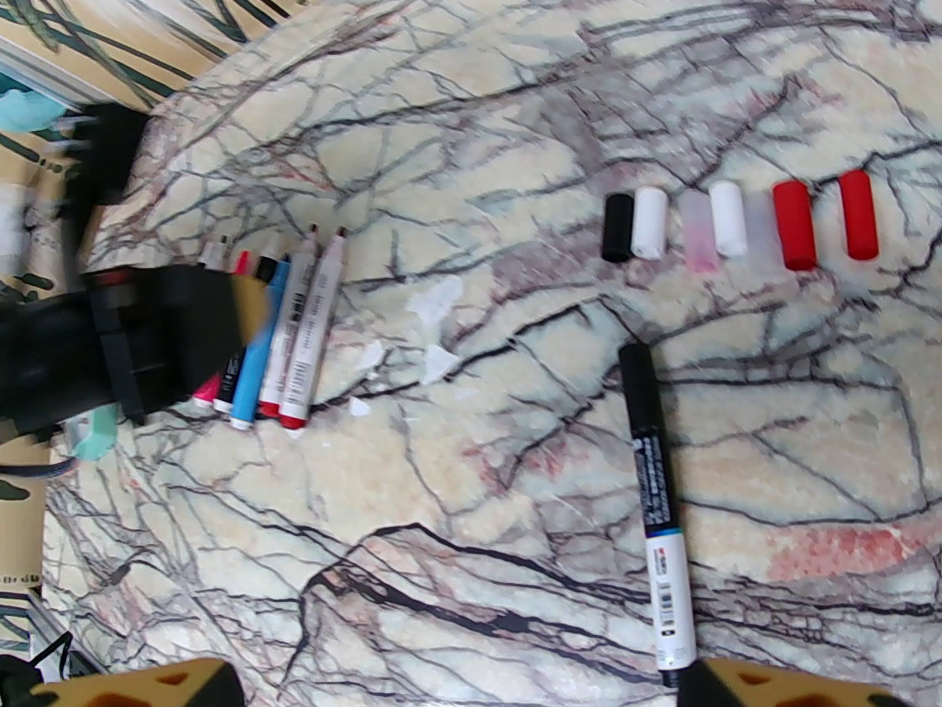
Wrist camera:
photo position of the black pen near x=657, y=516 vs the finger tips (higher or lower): higher
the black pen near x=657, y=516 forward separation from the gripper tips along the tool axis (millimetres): 107
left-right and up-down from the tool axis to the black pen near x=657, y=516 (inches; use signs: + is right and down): (2.8, 2.6)
